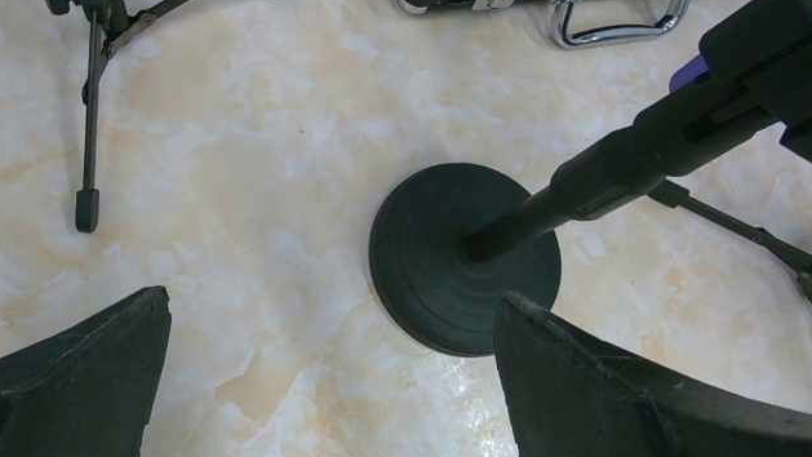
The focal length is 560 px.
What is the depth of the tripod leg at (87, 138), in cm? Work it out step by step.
True size: about 10.6 cm
Opposite edges: (86, 231), (90, 11)
Size in pixels = sqrt((90 - 86)^2 + (231 - 11)^2) = 220 px
Depth = focal length * true size / size in pixels = 560 * 10.6 / 220 = 27.0 cm
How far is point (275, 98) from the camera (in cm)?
32.7
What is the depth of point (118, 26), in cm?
29.9
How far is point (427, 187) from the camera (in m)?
0.31
